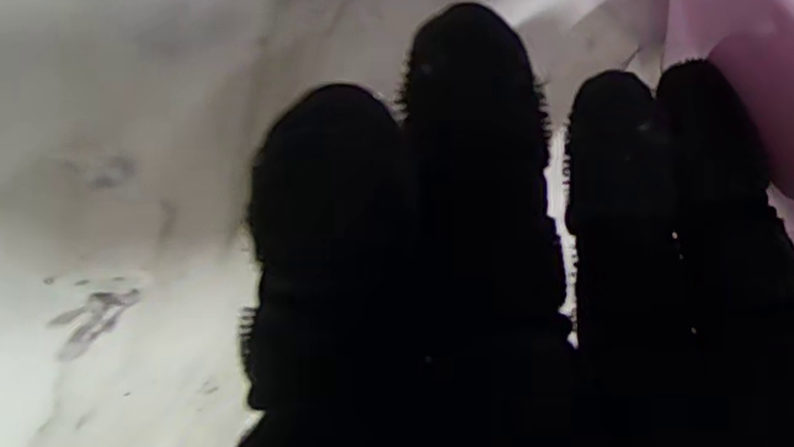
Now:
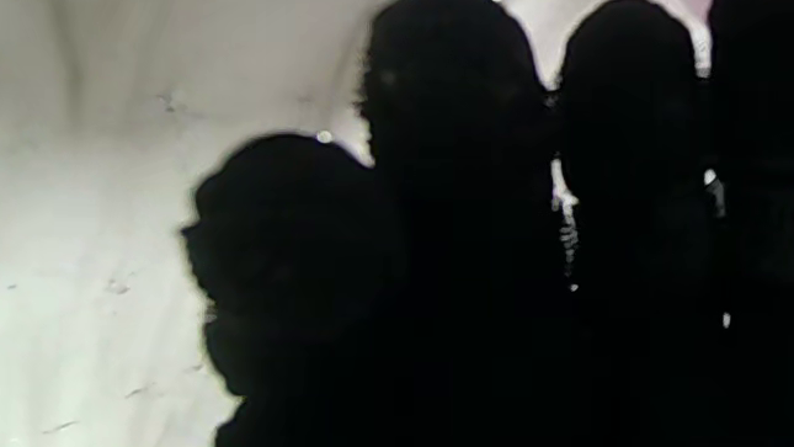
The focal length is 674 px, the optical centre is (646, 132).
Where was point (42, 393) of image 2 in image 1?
out of view
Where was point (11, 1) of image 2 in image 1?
[207, 173]
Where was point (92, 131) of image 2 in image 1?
[234, 263]
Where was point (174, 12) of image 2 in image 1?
hidden
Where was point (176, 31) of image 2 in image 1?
hidden
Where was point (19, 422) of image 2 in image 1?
out of view
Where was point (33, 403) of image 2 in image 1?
out of view
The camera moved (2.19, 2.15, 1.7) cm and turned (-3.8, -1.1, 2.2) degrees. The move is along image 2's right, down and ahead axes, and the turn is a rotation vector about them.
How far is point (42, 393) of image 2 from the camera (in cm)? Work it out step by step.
In image 1: out of view, so can't triangulate
Depth by eye ≈ 18.2 cm
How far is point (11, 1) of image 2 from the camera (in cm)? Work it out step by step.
In image 1: (207, 173)
Lens distortion: too large to triangulate
Depth by eye ≈ 9.8 cm
